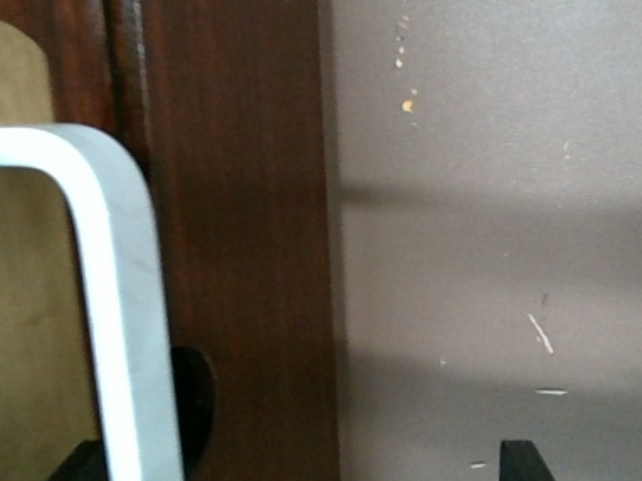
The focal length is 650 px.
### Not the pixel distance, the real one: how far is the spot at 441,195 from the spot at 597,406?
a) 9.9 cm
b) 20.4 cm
a)

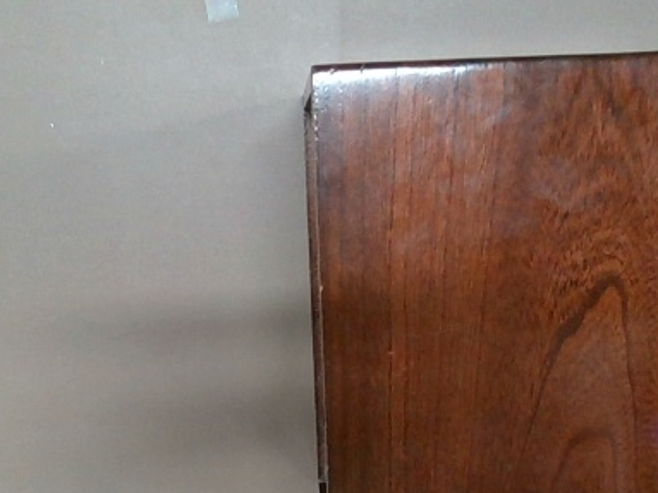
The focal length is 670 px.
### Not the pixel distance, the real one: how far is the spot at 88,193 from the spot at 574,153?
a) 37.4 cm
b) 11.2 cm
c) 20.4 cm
a)

